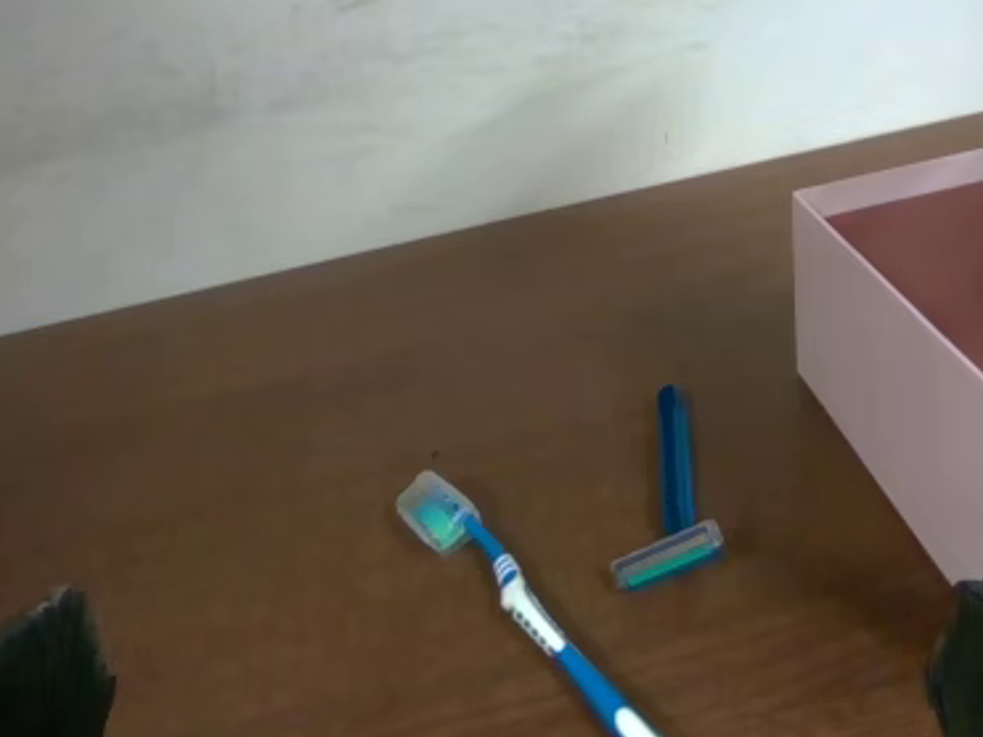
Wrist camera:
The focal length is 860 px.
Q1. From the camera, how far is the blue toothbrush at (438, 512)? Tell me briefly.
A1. Its depth is about 35.4 centimeters.

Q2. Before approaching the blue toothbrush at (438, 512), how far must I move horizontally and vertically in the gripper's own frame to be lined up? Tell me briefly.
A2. Shift 3.6 centimeters left and 15.2 centimeters down.

